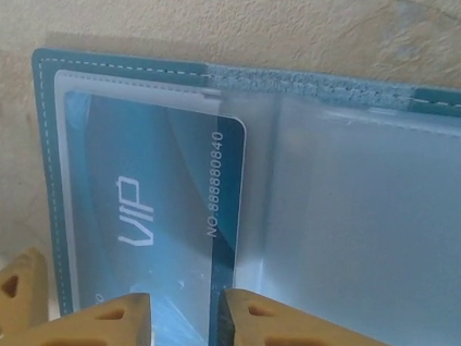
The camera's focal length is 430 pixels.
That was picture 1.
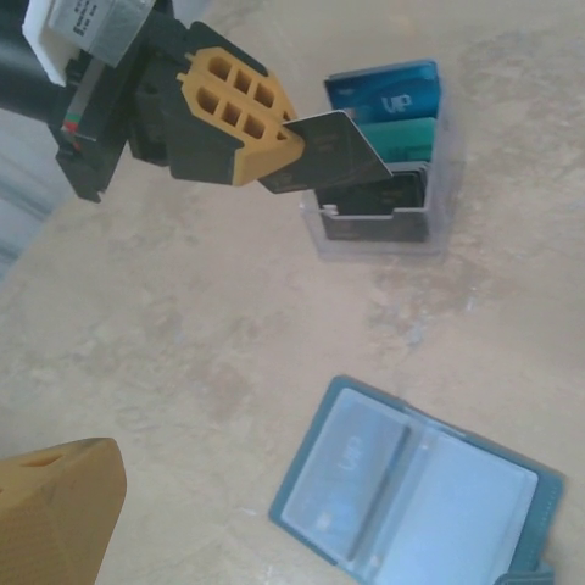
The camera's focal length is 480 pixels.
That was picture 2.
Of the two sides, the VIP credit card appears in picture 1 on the left.
